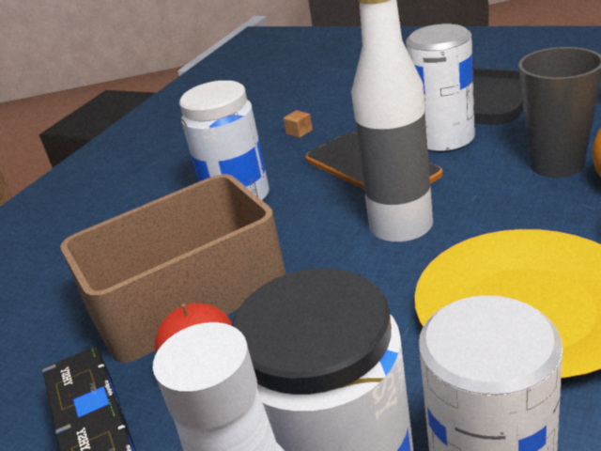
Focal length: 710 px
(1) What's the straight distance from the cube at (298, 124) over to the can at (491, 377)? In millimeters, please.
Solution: 539 mm
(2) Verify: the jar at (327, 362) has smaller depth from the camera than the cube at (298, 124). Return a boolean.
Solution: true
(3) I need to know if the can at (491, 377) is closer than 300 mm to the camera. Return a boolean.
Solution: false
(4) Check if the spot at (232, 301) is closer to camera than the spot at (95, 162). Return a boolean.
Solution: true
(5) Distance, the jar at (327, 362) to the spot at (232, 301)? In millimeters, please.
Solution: 282 mm
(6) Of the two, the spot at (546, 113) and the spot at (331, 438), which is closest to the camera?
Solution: the spot at (331, 438)
